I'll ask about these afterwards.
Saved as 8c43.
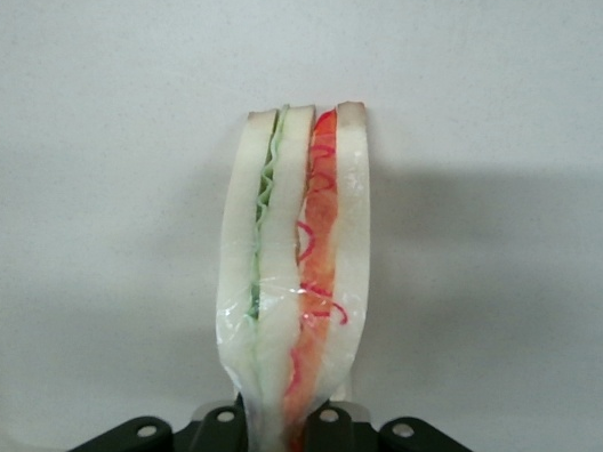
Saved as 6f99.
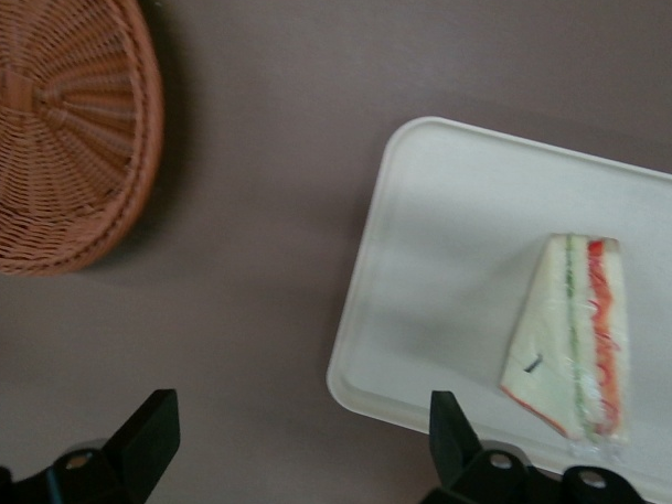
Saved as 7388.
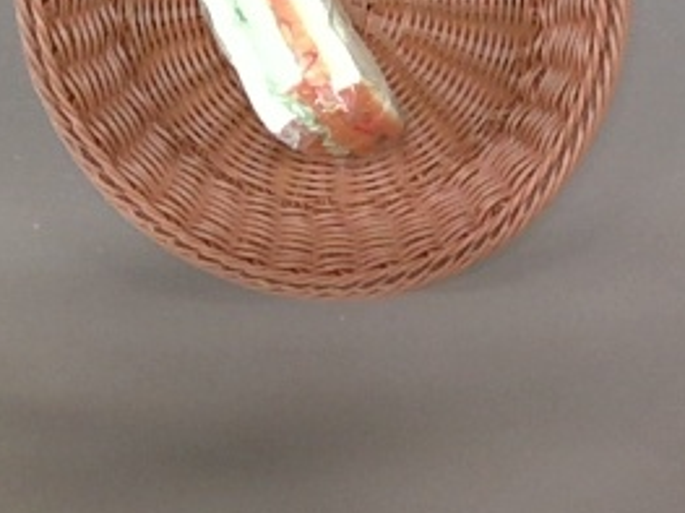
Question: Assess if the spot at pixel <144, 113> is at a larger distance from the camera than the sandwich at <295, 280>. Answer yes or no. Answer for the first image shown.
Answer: Yes.

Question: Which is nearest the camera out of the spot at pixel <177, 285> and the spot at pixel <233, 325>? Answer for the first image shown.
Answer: The spot at pixel <233, 325>.

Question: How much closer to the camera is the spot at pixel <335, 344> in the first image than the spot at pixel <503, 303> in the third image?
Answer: 46.7 centimetres.

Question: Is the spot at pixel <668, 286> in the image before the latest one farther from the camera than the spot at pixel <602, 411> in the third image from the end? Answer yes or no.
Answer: Yes.

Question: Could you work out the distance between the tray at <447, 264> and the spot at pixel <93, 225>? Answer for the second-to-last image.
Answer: 29.6 centimetres.

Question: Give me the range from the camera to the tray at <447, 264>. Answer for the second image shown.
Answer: 34.9 centimetres.

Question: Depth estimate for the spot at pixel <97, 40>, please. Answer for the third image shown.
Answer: 54.4 centimetres.

